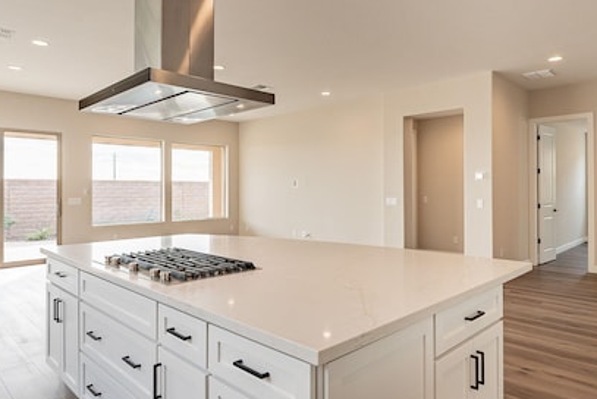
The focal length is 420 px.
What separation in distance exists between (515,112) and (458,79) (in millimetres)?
1110

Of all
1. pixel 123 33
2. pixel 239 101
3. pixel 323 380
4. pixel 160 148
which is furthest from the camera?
pixel 160 148

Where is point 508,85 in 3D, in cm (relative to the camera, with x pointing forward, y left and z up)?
(573, -295, 161)

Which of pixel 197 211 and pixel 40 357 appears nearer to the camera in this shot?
pixel 40 357

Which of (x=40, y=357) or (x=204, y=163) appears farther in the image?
(x=204, y=163)

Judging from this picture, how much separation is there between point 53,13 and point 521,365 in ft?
15.2

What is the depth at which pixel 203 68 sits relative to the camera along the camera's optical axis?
2.09 meters

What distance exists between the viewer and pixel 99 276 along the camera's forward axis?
2062 millimetres

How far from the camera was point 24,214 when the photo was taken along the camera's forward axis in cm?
689

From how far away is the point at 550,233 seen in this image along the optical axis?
22.8 ft

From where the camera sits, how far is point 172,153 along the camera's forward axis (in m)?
8.58

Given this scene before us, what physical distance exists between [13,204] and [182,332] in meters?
6.71

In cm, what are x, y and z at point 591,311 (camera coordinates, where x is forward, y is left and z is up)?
(405, -287, -109)

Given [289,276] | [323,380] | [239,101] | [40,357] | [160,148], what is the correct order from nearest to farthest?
[323,380] < [289,276] < [239,101] < [40,357] < [160,148]

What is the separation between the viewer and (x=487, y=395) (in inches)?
71.4

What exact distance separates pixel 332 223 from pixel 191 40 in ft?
19.3

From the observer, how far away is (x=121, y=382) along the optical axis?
1.97 m

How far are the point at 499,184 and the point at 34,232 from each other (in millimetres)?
7219

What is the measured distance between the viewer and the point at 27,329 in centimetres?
386

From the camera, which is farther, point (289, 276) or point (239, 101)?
point (239, 101)

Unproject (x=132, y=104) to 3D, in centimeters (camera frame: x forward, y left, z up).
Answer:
(232, 91, 53)

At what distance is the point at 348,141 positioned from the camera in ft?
24.1

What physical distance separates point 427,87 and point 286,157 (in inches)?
132
